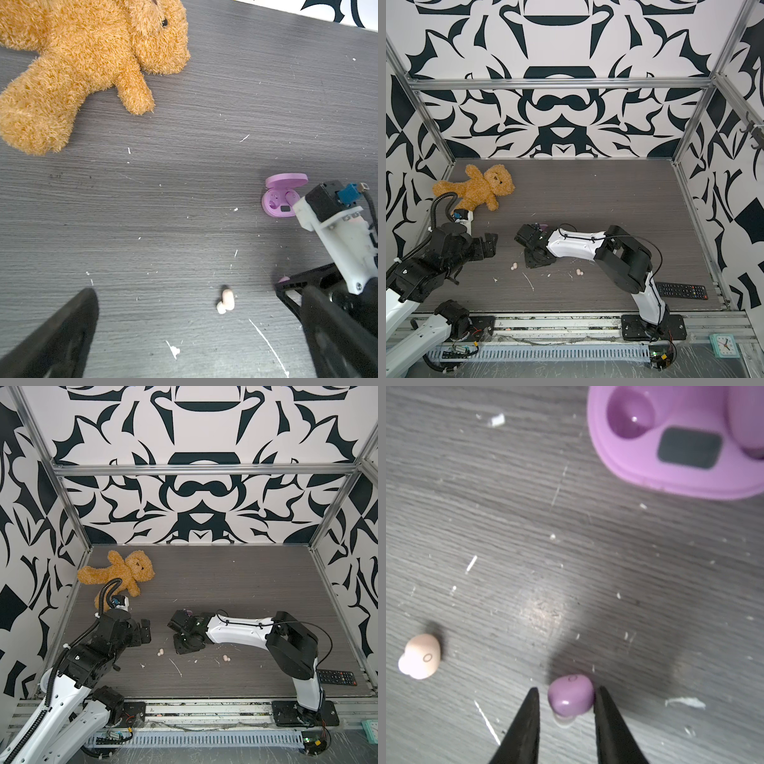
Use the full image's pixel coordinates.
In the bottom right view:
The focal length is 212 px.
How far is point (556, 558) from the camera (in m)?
0.091
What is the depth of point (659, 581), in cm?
8.3
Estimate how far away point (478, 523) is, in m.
0.095
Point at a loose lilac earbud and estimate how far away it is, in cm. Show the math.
Location: (569, 696)
Endpoints: (550, 706), (594, 689)
Span in the image = sqrt((594 - 550)^2 + (706 - 689)^2) = 47 px
Actual span ≈ 2.0 cm
Depth = focal length * actual span / span in the image = 212 * 2.0 / 47 = 9.0 cm
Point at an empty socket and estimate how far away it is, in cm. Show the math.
Location: (632, 415)
Endpoints: (607, 407), (654, 422)
Span in the image = sqrt((654 - 607)^2 + (422 - 407)^2) = 49 px
Actual span ≈ 1.4 cm
Depth = focal length * actual span / span in the image = 212 * 1.4 / 49 = 6.1 cm
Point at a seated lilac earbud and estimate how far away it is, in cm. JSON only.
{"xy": [761, 418], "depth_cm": 4.9}
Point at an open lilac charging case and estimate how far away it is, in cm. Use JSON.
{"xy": [737, 480], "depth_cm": 5.6}
